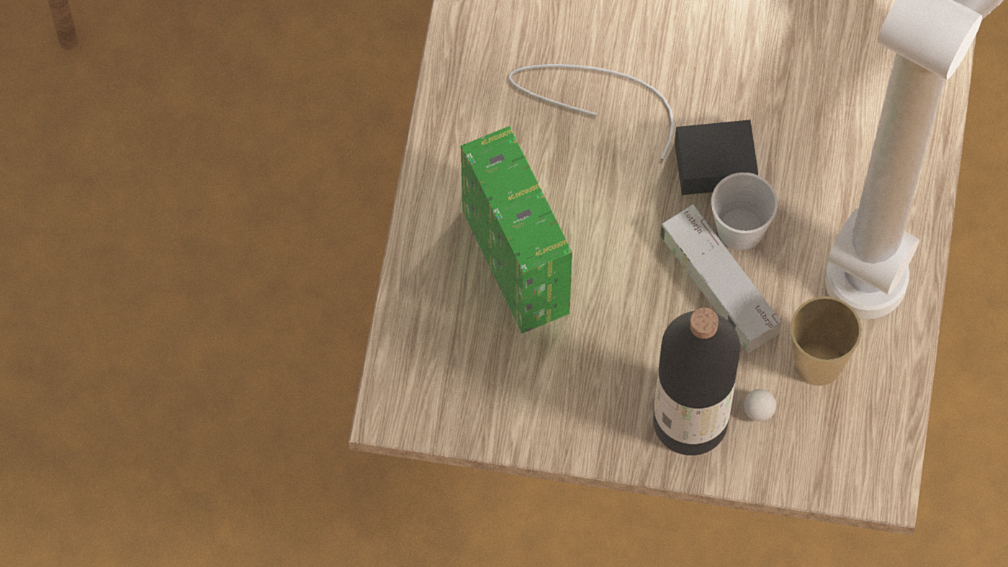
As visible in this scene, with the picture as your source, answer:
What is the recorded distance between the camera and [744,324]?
13.663ft

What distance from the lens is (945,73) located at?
360.3 cm

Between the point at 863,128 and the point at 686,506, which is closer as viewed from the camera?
the point at 863,128

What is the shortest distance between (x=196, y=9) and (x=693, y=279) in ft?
4.080

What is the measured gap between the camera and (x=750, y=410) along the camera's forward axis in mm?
4133

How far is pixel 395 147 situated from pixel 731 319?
1.053 metres

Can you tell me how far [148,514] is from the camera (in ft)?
16.053

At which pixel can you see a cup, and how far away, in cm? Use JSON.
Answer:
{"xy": [824, 338], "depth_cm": 418.5}

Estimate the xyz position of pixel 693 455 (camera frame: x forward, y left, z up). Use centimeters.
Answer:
(414.1, -22.1, -20.0)

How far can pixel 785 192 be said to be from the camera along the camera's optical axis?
14.014 ft

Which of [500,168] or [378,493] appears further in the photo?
[378,493]

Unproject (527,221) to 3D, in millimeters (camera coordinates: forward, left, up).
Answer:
(4052, -27, 71)

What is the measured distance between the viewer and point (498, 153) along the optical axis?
408.4 centimetres

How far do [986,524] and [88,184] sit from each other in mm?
1356

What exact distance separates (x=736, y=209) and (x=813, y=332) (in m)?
0.189

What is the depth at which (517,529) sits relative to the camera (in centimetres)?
488.5

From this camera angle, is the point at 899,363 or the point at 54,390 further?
the point at 54,390

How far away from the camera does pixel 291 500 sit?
16.079 feet
